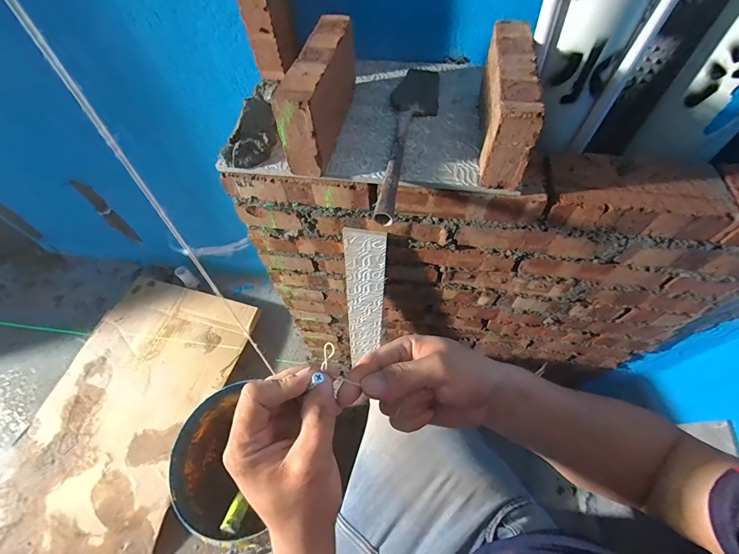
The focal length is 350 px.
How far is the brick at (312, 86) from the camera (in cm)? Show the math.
Edges: (348, 15), (291, 172)
True size ≈ 22.2 cm
Apparent size = √((348 - 291)² + (172 - 15)²) = 167 px
Depth = focal length × true size / apparent size = 350 × 22.2 / 167 = 46.5 cm
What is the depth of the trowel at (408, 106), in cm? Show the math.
Edges: (413, 68), (390, 224)
True size ≈ 21.9 cm
Apparent size = √((413 - 390)² + (224 - 68)²) = 158 px
Depth = focal length × true size / apparent size = 350 × 21.9 / 158 = 48.5 cm
